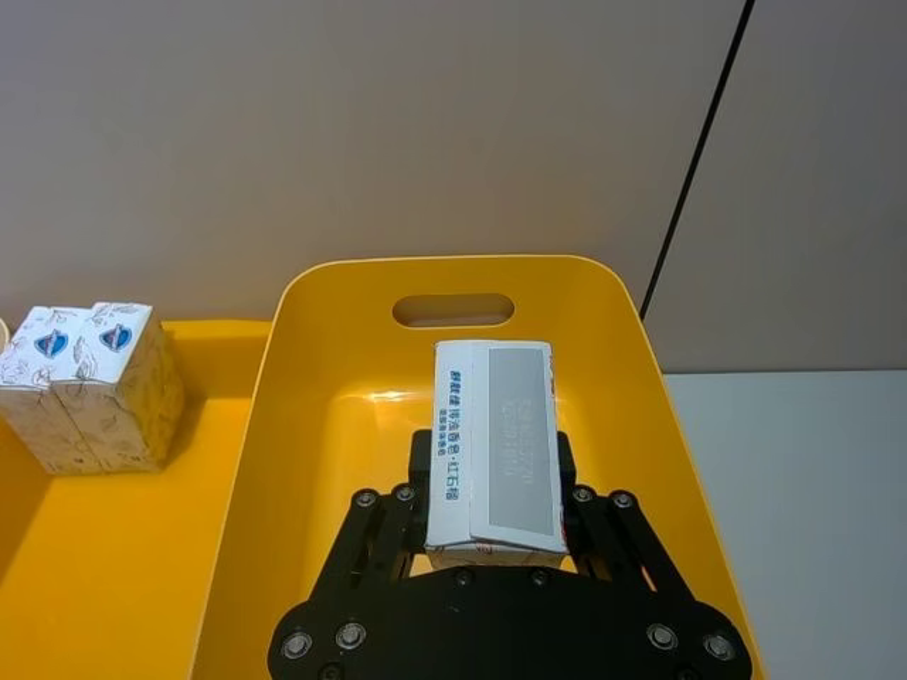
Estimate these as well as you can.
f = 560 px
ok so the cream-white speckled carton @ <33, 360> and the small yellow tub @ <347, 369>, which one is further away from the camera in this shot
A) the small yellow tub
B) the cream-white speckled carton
A) the small yellow tub
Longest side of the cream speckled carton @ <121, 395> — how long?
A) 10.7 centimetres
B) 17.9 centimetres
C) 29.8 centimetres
A) 10.7 centimetres
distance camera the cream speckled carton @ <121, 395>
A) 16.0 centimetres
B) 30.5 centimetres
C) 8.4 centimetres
B) 30.5 centimetres
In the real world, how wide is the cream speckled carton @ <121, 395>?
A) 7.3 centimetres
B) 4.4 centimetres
A) 7.3 centimetres
